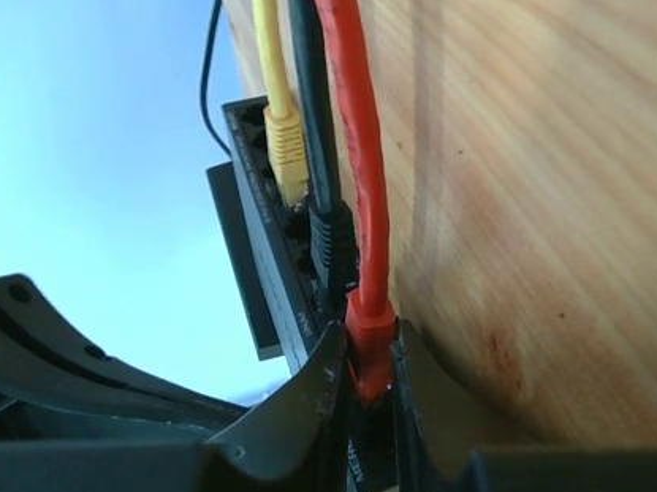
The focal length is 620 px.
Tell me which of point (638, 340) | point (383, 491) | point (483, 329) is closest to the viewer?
point (638, 340)

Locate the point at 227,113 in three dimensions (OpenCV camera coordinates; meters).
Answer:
(-0.039, -0.051, 0.241)

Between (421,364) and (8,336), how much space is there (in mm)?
139

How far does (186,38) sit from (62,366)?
308 millimetres

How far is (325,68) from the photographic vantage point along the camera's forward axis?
0.417 feet

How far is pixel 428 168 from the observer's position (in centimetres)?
11.0

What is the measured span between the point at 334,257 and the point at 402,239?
25mm

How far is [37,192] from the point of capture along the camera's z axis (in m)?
0.49

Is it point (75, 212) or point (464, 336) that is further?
point (75, 212)

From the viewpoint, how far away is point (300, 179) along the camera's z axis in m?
0.20

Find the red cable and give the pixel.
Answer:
(331, 29)

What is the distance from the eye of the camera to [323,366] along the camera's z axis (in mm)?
110

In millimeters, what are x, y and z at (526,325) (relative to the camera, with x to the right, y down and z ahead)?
(29, 11, 87)

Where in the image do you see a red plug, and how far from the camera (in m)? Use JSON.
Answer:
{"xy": [368, 337], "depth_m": 0.136}

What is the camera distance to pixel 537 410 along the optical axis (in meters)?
0.09

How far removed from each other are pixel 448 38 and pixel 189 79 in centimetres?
40.1

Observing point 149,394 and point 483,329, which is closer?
point 483,329

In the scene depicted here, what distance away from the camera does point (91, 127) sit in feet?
1.52

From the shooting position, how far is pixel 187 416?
0.565 ft
